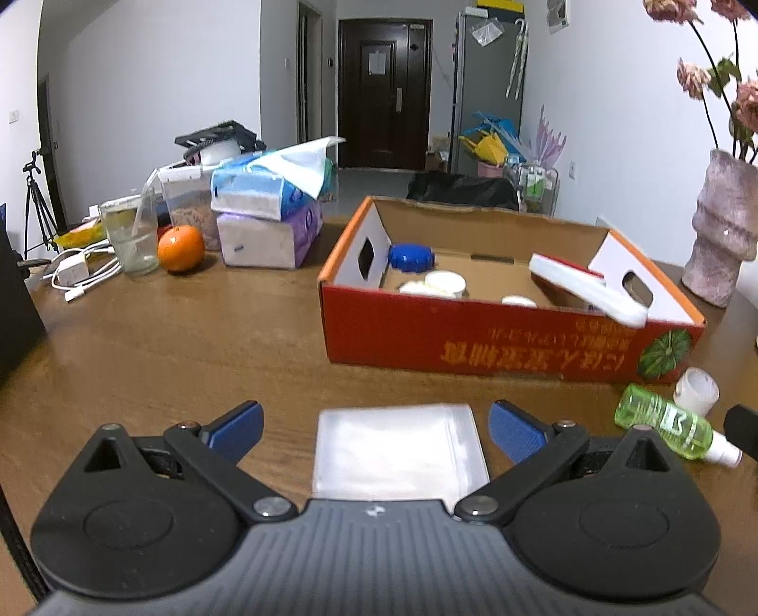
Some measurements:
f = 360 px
In normalised coordinates running from -1 at the right edge to +1 at the left edge, is the translucent container near 185,185's horizontal coordinate negative or positive?
positive
Would turning the camera to the right make the translucent container near 185,185 drift toward the edge of the frame?
yes
